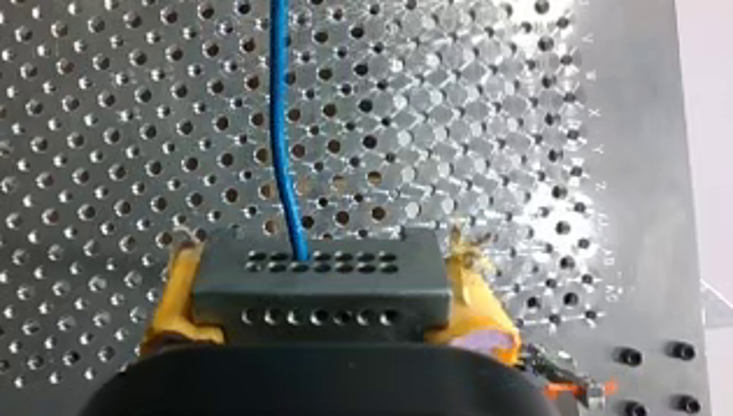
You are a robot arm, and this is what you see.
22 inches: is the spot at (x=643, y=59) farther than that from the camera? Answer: No
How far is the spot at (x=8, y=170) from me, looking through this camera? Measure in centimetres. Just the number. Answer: 37.6
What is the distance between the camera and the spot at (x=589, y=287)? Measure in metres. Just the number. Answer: 0.396
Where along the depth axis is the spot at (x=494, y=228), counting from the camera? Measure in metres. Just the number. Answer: 0.393
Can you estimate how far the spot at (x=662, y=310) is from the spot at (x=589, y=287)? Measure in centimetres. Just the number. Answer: 4.2
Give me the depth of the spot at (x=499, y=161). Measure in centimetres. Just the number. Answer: 39.2
